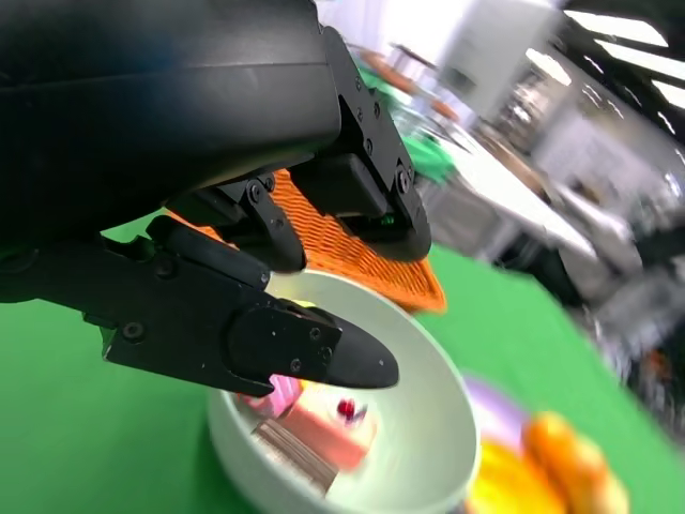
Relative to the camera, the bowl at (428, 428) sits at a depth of 33.2 cm.
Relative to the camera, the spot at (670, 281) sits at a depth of 248.0 cm.
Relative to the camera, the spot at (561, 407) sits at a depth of 57.4 cm.
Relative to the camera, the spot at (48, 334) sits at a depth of 29.5 cm.
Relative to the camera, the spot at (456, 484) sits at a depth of 26.5 cm.
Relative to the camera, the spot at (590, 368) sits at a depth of 72.2 cm.
